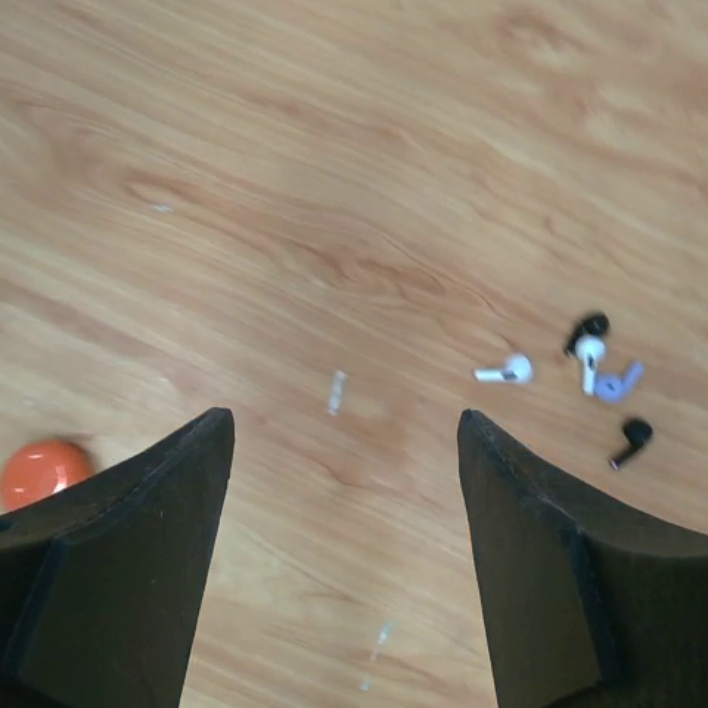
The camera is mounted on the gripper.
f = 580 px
Is the target, the orange puck, left or right of where the fingers are?
Left
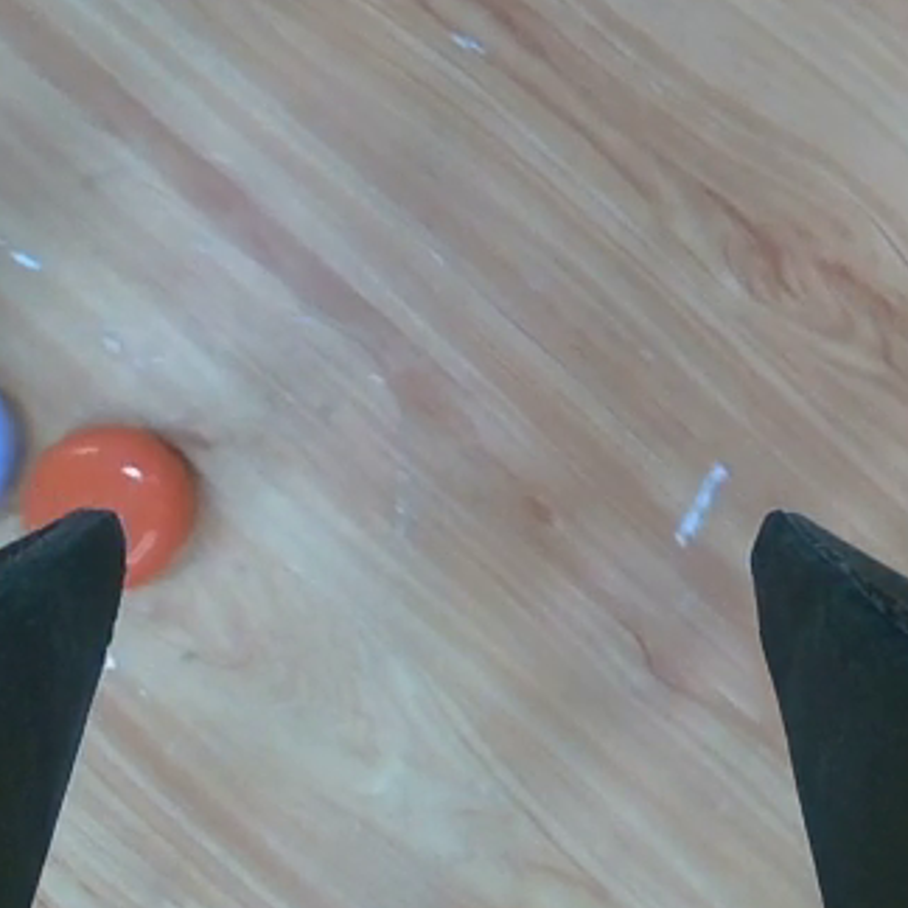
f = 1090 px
Is the target, the orange puck, left or right of where the fingers are?
Left
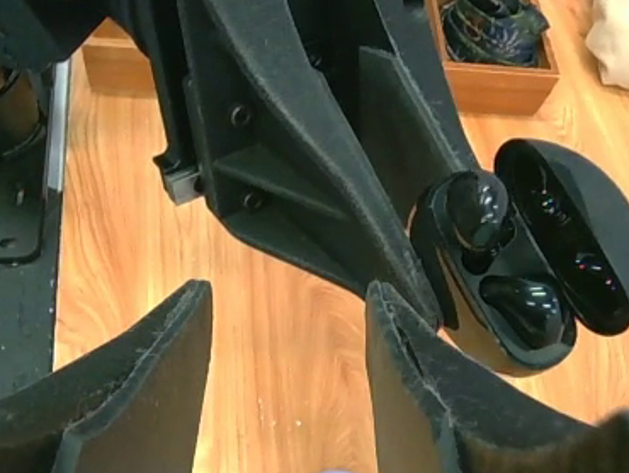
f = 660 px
Is the target, the black earbud at (x=478, y=199), left or right of where the fingers are?
Right
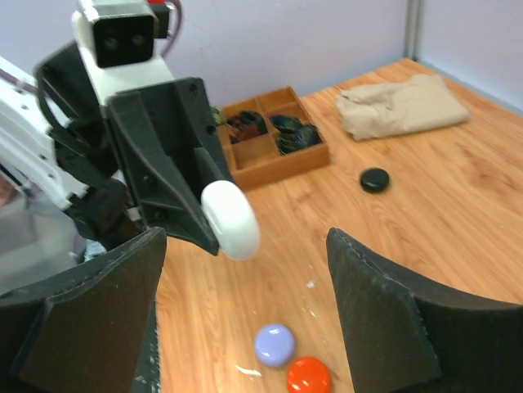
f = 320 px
Is the target, the black puck at (x=374, y=179), left or right of where the fingers are?
Right
